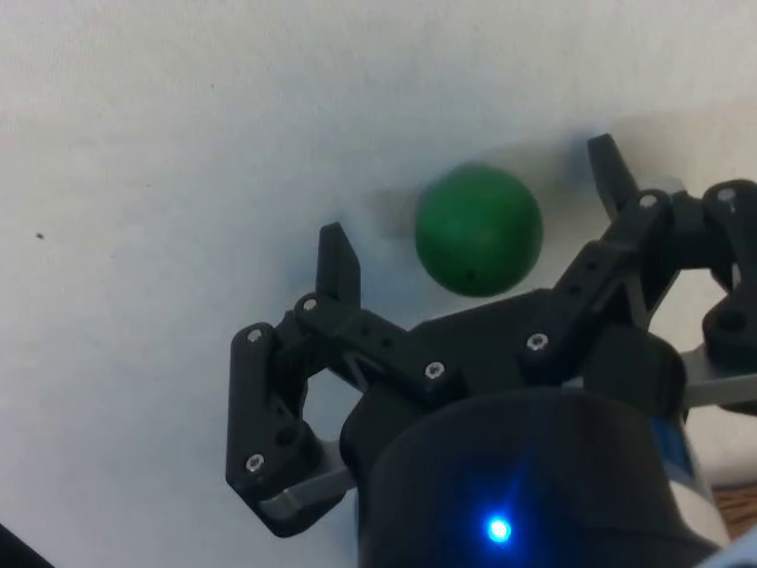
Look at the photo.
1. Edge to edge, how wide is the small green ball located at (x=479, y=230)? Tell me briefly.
1.7 in
